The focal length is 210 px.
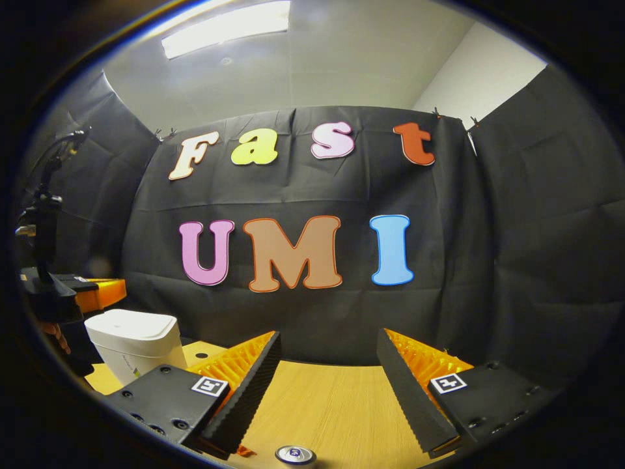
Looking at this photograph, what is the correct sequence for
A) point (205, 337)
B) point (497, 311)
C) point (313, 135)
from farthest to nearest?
point (313, 135)
point (205, 337)
point (497, 311)

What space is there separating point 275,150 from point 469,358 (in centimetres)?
139.5

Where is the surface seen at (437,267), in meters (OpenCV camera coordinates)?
(0.470, 0.130, 0.704)

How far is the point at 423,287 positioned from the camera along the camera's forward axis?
0.697 meters

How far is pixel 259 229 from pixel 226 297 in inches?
13.70

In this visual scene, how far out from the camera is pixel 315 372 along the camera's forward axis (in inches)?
23.82

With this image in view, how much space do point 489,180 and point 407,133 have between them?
0.459m

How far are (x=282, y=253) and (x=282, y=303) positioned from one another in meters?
0.218

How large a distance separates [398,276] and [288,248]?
1.405 ft

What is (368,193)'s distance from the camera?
812mm

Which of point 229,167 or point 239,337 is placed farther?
point 229,167

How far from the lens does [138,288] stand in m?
0.805

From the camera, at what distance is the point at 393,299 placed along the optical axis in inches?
27.85

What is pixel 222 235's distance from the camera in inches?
33.34

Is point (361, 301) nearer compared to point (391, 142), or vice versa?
point (361, 301)

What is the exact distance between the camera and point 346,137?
89.9cm

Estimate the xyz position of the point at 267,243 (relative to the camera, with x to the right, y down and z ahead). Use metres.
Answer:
(-0.177, 0.039, 0.828)

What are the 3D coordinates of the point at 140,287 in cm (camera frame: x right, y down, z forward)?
(-89.9, 27.8, 80.5)

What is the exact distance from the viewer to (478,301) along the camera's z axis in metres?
0.640

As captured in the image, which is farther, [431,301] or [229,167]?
[229,167]

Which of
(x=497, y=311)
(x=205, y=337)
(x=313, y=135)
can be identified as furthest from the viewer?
(x=313, y=135)

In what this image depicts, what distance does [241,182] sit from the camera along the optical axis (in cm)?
91.5

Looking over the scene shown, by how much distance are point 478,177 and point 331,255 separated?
801mm
